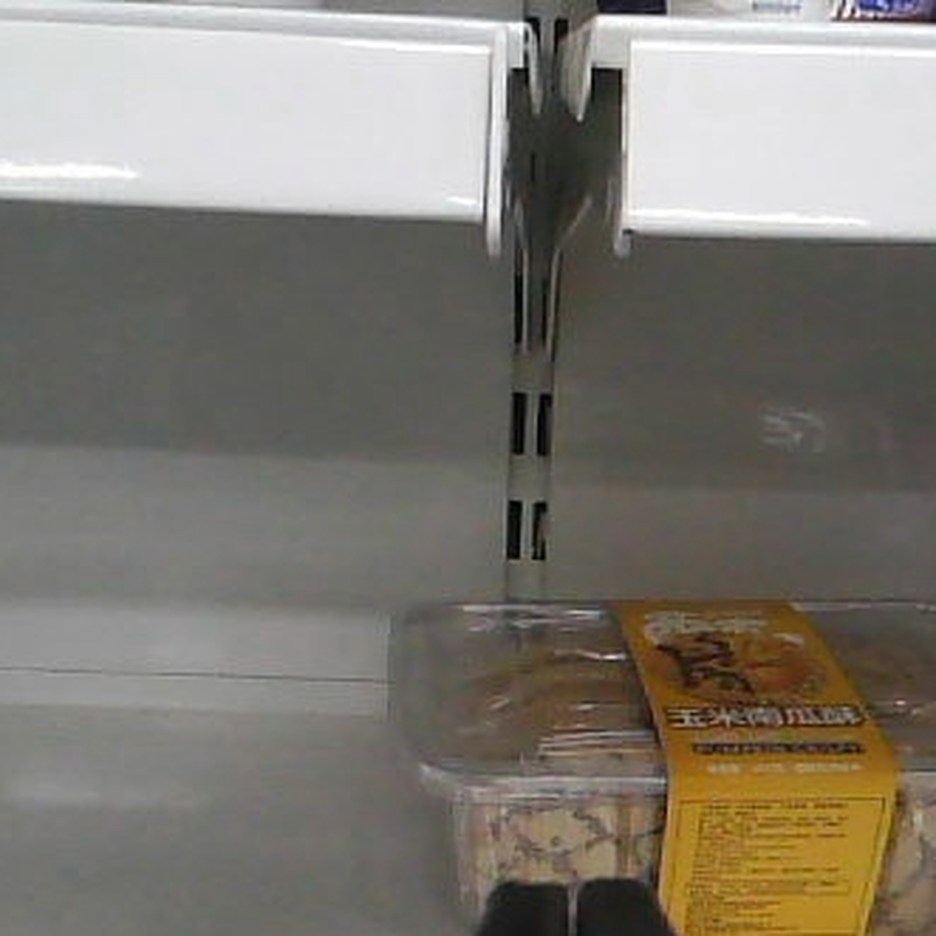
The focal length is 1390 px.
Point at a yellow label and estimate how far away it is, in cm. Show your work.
Position in the image: (781, 793)
Opposite edges: (667, 795), (893, 760)
Size in the image = √((893 - 667)² + (795 - 760)²) = 229 px
Real size ≈ 7.3 cm
Depth = focal length × real size / size in the image = 1390 × 7.3 / 229 = 44.3 cm
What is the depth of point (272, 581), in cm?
64.1
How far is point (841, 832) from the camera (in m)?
0.44
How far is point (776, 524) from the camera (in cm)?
62.9
